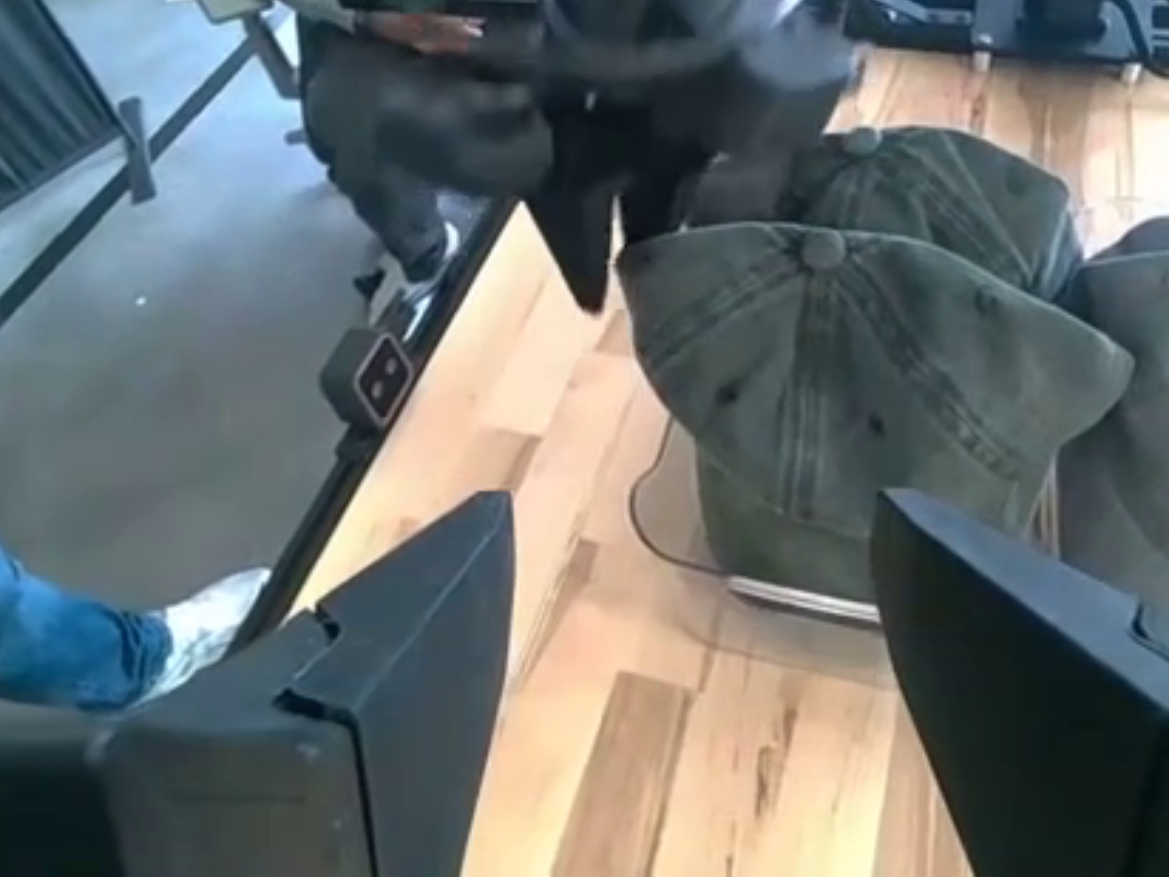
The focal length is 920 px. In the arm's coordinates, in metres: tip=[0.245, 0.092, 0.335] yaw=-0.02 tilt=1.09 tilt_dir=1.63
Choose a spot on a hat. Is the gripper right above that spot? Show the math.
Hat: pixel (875, 342)
Spot straight below the gripper: below the picture
Gap right in the picture ≈ 0.055 m
Gap up in the picture ≈ 0.161 m
Picture right, in the arm's axes = (cos(yaw), sin(yaw)) = (cos(-0.02), sin(-0.02)) = (1.000, -0.020)
Picture up, in the arm's axes = (-sin(yaw), cos(yaw)) = (0.020, 1.000)
Move = gap right × picture right + gap up × picture up = 0.055 × (1.000, -0.020) + 0.161 × (0.020, 1.000) = (0.058, 0.160) m
Target = tip + move = (0.245, 0.092) + (0.058, 0.160) = (0.303, 0.252) m
Distance to move = √(0.058² + 0.160²) = 0.170 m
Lined up (within 0.02 m)? 0.170 ≥ 0.02, so no
